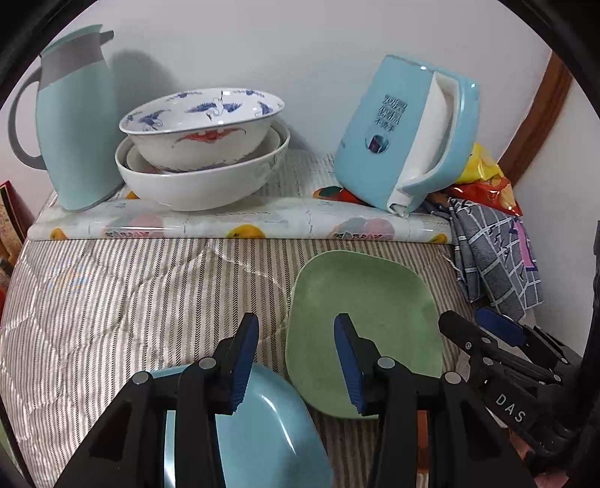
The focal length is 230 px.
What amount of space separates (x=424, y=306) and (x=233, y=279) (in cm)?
18.4

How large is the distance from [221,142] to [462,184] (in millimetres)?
384

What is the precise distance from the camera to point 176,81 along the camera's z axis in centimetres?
21.7

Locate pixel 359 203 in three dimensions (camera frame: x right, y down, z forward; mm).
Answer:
(83, -75, 286)

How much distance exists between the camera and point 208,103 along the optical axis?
243mm

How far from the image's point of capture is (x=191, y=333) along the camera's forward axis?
16.8 cm

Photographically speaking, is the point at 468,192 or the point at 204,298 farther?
the point at 468,192

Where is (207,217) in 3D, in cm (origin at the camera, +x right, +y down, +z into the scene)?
(-8.6, -4.2, 20.9)

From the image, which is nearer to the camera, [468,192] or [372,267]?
[372,267]

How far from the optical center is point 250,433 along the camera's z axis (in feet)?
0.414

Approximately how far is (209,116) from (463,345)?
366mm

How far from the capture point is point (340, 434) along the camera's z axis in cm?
14.4

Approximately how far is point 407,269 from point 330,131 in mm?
256

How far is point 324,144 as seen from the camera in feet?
1.141

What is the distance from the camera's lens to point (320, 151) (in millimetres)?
355

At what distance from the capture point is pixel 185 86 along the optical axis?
0.228 m

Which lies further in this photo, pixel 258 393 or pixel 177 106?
pixel 177 106

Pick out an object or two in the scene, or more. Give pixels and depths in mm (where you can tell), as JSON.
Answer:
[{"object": "green square plate", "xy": [368, 323], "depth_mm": 202}, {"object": "blue kettle", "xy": [409, 131], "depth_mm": 197}, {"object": "raised patterned mat", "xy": [240, 222], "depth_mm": 211}, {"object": "light blue plate", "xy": [270, 432], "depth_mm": 125}, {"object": "pale green jug", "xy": [75, 120]}]
